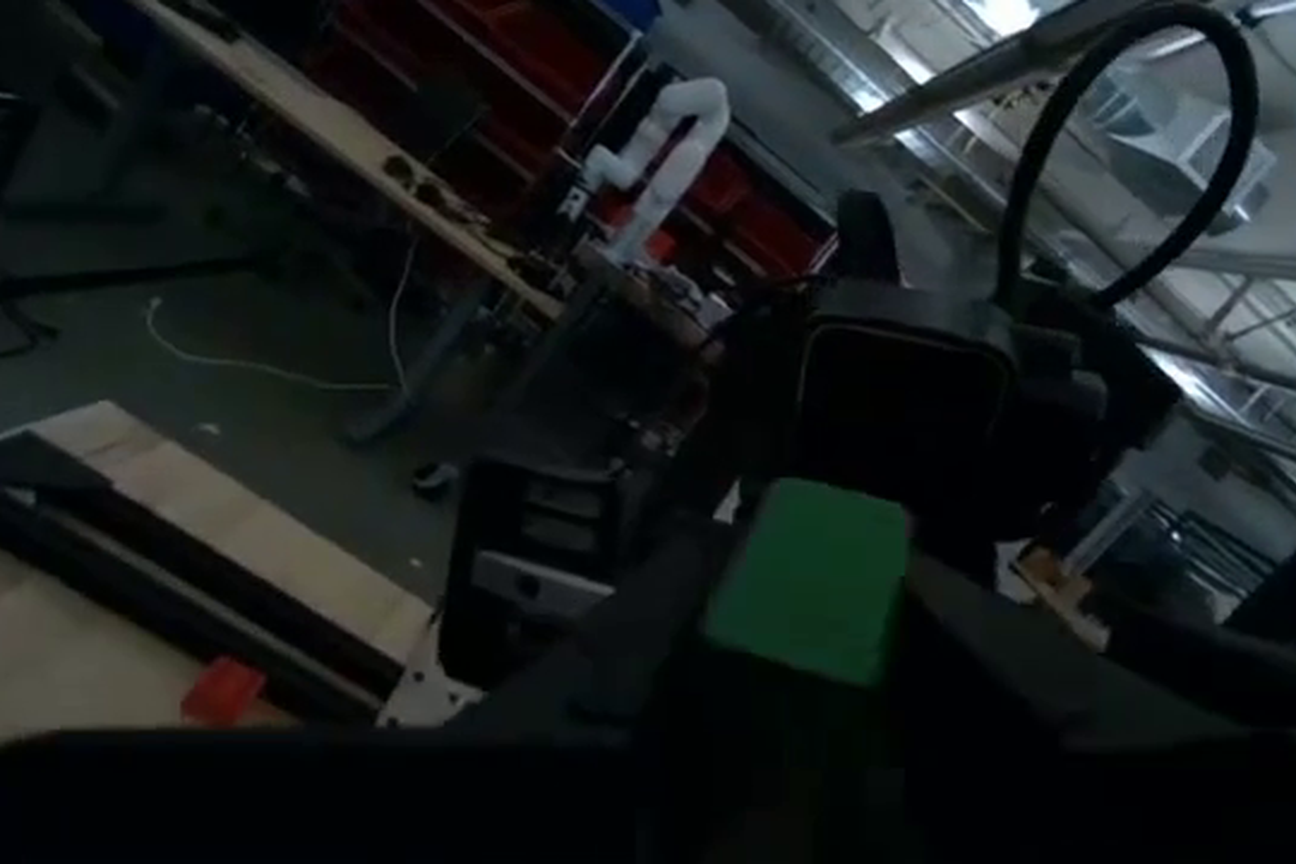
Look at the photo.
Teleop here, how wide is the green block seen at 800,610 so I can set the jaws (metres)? 0.018
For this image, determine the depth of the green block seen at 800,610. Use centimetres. 8.4
